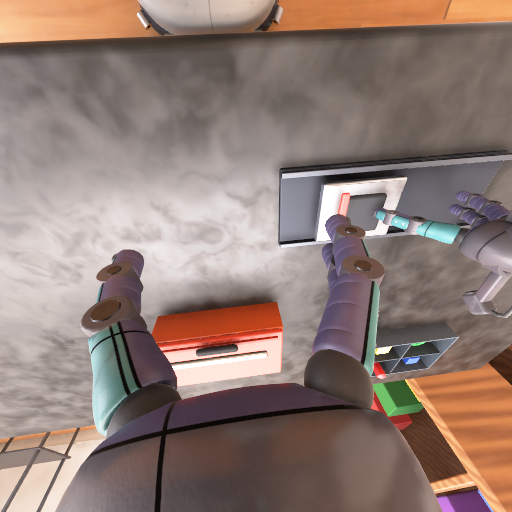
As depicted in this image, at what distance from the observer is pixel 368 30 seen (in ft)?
0.527

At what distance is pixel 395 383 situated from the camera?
120.4 cm

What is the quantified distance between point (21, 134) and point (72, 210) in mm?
71

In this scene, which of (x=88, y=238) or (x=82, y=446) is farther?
(x=82, y=446)

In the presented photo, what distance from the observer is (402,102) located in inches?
7.43

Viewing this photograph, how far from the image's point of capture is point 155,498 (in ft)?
0.074

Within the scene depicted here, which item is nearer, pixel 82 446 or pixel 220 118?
pixel 220 118

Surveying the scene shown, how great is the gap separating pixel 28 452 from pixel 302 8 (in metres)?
3.560

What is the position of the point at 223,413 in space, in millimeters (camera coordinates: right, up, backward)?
(-5, -24, -30)

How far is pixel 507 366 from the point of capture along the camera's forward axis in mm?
859

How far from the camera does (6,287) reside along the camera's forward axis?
262 mm

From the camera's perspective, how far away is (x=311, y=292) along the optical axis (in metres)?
0.332

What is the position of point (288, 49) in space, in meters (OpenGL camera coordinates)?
(0.026, 0.167, -0.159)

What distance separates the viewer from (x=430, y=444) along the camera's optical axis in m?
1.301

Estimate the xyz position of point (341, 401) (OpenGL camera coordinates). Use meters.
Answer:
(0.014, -0.023, -0.032)

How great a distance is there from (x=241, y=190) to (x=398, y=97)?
17.3 centimetres

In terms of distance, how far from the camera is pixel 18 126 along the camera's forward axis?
0.555ft

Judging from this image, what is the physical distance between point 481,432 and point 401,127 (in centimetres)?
101.4

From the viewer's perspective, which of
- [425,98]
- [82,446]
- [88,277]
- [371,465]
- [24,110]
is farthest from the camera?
[82,446]

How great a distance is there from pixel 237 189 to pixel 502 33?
0.264 metres

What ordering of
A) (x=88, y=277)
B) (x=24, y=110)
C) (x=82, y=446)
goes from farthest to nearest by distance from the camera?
1. (x=82, y=446)
2. (x=88, y=277)
3. (x=24, y=110)

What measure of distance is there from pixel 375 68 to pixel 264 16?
65.9 centimetres

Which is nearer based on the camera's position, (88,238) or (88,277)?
(88,238)
